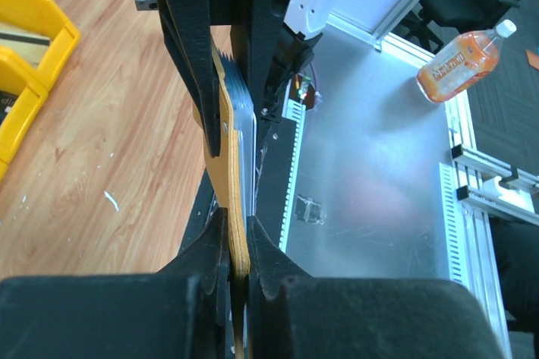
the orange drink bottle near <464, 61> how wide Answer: 10.4 centimetres, roughly.
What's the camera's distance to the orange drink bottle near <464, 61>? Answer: Looks like 69.9 centimetres.
